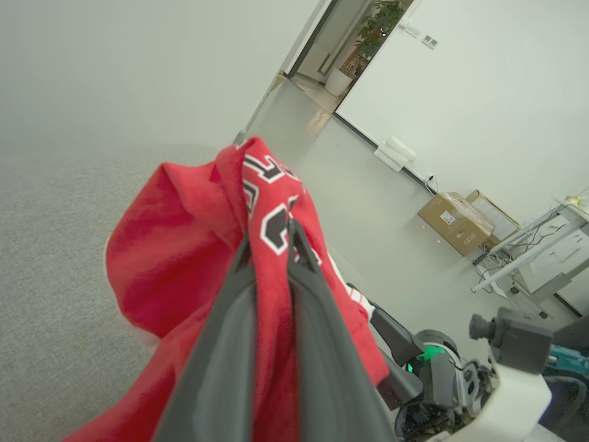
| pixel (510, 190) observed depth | 3.098 m |
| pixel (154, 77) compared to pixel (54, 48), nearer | Pixel (54, 48) |
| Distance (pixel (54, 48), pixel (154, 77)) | 0.235 m |
